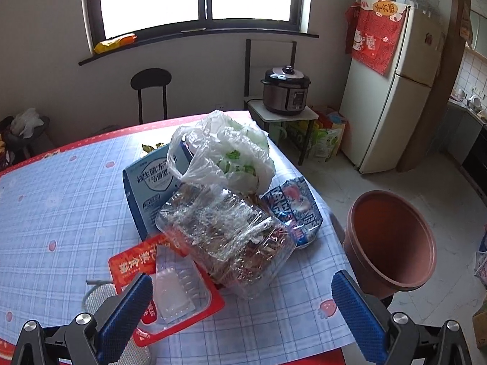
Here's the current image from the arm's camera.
**Is the blue snack packet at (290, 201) sitting left or right of the brown bucket at (389, 246) in the photo?**
Left

**The white plastic bag at (230, 152) is fixed in place; which horizontal direction should the brown bucket at (389, 246) be shifted to reach it?**
Left

**In the camera image, is the brown bucket at (389, 246) up or down from the white plastic bag at (230, 152)?**
Down

